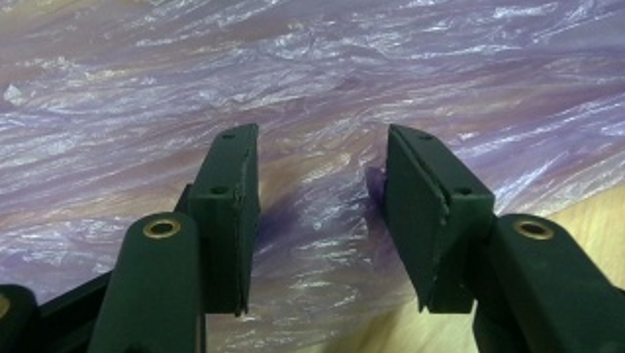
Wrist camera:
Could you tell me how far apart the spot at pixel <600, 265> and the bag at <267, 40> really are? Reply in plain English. distance from the spot at pixel <600, 265> to the bag at <267, 40> is roughly 10 cm
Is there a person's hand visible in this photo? No, there isn't.
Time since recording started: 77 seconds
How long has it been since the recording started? It has been 77 seconds since the recording started.
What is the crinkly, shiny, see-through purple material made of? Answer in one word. Plastic
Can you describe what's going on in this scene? A dark two-fingered gripper is held open over a sheet of crinkled, translucent purple plastic. The plastic covers most of the view, and a pale, wood-like surface shows at the lower right.
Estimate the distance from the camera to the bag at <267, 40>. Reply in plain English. Measured from the camera, the bag at <267, 40> is 12 cm away.
